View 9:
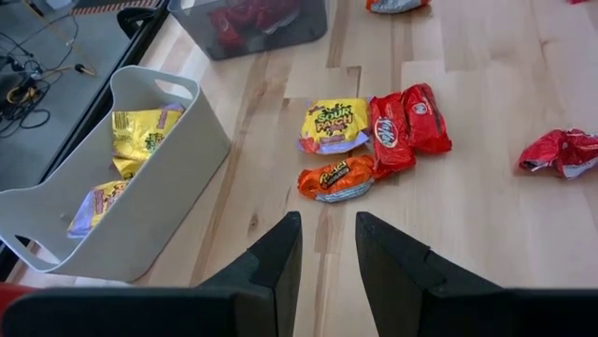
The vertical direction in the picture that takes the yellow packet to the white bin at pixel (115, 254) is down.
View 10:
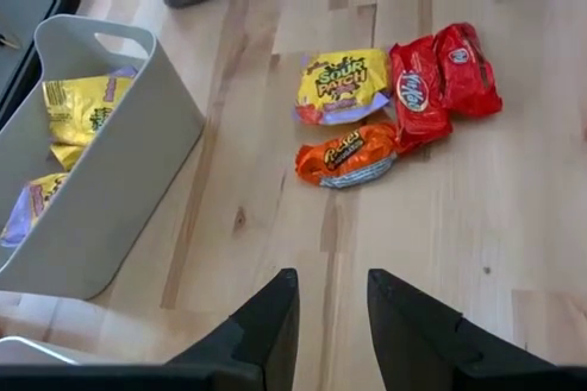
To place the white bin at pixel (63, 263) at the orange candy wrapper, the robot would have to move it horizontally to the right in the image.
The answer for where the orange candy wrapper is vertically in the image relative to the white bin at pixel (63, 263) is up.
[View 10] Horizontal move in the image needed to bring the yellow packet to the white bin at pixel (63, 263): left.
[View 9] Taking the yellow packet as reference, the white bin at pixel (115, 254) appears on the left side in the photo.
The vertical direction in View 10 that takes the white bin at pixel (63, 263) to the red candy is up.
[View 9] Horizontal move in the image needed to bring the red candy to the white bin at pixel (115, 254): left.
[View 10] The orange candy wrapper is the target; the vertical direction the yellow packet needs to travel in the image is down.
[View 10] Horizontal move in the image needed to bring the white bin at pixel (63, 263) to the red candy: right.
